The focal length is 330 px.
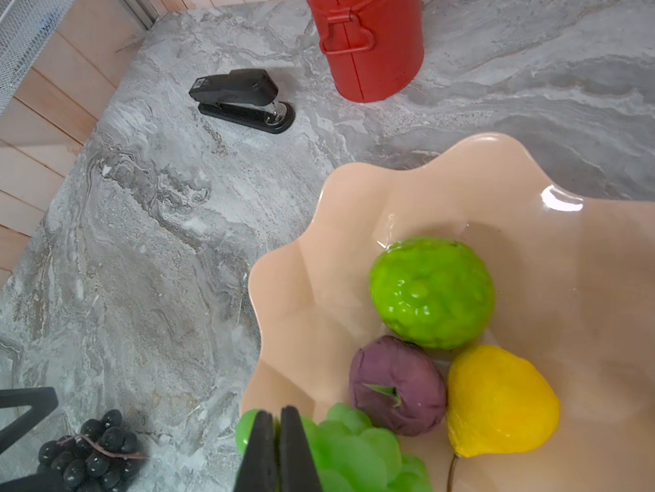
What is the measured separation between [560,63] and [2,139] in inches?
28.55

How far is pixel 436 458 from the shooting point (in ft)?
0.717

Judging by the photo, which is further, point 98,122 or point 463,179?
point 98,122

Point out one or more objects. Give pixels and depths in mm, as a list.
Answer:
- bowl [633,284]: 196 mm
- lime ball [431,291]: 196 mm

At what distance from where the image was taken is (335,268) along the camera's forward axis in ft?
0.864

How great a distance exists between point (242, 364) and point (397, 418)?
0.493 ft

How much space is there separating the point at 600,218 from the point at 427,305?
102 mm

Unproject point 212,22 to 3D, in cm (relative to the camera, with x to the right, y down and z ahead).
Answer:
(-18.5, -33.4, 48.9)

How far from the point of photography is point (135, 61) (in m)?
0.529

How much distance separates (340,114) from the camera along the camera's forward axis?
35.0 centimetres

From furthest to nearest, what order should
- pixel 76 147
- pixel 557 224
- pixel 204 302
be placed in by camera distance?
pixel 76 147, pixel 204 302, pixel 557 224

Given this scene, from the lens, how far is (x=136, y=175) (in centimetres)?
42.3

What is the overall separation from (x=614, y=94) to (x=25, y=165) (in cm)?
75.4

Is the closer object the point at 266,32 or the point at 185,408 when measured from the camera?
the point at 185,408

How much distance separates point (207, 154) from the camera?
1.287 feet

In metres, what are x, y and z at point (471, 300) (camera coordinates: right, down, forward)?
(0.079, 0.028, 0.200)

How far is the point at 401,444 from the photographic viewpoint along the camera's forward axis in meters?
0.225

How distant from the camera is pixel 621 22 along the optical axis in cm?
29.7
